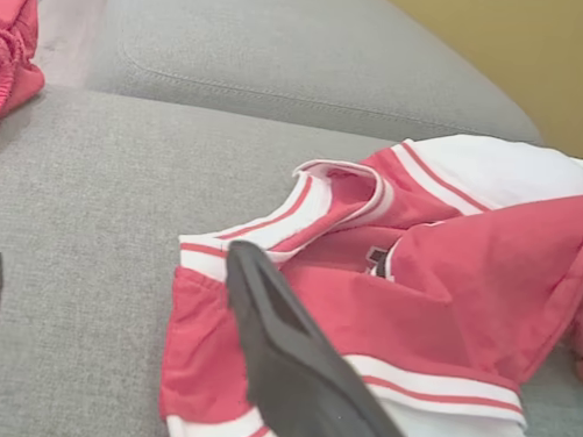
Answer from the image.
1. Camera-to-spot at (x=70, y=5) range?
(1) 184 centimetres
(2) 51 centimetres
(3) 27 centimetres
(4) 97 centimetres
1
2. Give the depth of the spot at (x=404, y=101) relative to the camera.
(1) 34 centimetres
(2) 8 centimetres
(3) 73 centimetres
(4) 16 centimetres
3
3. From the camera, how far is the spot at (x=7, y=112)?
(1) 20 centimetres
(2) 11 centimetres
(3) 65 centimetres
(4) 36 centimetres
4
